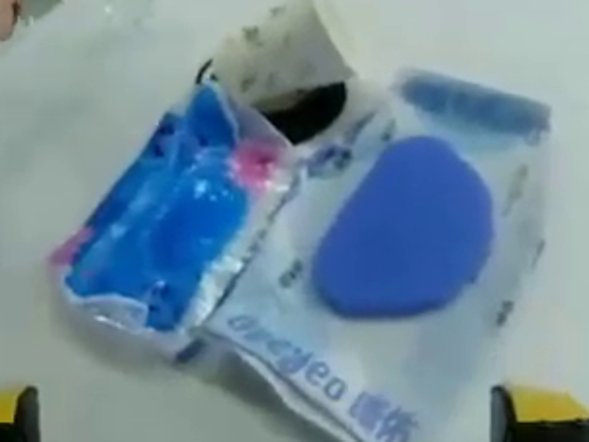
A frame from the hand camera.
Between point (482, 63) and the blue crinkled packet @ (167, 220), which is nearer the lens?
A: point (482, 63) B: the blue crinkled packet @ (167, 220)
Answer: B: the blue crinkled packet @ (167, 220)
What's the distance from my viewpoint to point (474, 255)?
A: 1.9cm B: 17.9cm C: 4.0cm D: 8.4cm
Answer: B: 17.9cm
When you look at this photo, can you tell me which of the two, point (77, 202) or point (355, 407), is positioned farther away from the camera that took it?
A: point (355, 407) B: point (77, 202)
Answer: B: point (77, 202)
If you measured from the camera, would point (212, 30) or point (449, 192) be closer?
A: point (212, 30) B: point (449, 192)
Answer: B: point (449, 192)
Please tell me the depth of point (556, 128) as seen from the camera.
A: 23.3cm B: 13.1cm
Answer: A: 23.3cm
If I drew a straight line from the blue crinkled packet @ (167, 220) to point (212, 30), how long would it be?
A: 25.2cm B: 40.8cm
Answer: A: 25.2cm
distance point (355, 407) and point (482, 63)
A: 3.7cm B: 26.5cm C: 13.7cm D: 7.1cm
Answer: B: 26.5cm
